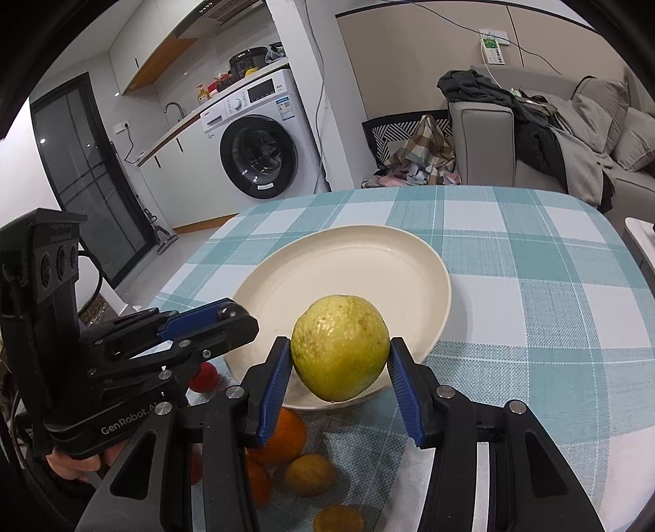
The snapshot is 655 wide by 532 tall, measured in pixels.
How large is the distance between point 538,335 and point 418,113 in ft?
4.843

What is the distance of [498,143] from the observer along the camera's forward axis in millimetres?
591

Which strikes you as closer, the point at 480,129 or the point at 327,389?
the point at 327,389

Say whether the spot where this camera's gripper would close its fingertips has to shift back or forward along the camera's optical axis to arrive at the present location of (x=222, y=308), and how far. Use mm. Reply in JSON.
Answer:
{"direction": "forward", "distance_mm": 32}

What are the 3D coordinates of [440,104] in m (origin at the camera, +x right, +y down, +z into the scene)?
(0.584, -1.039, 1.094)

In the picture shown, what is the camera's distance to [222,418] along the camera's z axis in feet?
0.193

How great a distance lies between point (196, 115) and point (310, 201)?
1.377 metres

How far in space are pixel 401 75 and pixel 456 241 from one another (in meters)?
1.418

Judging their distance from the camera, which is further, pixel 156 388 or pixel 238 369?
pixel 238 369

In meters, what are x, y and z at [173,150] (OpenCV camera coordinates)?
(-1.192, -0.960, 1.329)

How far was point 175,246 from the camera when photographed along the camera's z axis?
6.157ft

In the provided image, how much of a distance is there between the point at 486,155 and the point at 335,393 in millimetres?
863

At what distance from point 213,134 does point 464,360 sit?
147.3cm

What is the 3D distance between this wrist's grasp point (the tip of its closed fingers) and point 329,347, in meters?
0.032

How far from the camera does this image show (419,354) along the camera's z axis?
0.467 feet

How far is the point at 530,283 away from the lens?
176 millimetres

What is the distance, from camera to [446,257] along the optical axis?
23.0 cm

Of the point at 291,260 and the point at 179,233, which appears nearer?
the point at 291,260

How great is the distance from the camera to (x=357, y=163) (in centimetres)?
119.1

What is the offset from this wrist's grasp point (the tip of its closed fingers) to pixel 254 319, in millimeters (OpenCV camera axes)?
(-55, -14, 22)

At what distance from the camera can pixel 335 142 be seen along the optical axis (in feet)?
3.341

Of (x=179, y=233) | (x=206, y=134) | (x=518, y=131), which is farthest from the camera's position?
(x=179, y=233)

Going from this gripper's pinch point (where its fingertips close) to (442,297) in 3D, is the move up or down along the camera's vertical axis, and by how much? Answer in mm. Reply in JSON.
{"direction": "up", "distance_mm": 27}

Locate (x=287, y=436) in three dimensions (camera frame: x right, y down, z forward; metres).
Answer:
(-0.028, 0.082, 0.115)

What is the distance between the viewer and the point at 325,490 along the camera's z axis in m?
0.103

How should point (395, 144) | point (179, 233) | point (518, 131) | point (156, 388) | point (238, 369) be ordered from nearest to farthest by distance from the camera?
point (156, 388) < point (238, 369) < point (518, 131) < point (395, 144) < point (179, 233)

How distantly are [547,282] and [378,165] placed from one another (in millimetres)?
1521
